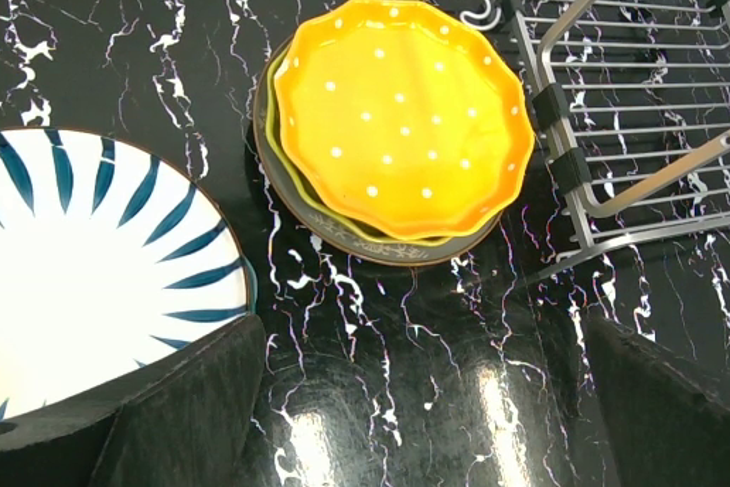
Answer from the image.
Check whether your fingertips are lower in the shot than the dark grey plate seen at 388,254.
Yes.
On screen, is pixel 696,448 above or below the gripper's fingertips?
Below.
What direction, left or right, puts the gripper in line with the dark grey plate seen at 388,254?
Left.
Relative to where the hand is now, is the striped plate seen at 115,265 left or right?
Left.
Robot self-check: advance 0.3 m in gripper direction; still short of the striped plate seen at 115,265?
No.
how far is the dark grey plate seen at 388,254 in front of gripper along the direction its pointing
Approx. 0.179 m.
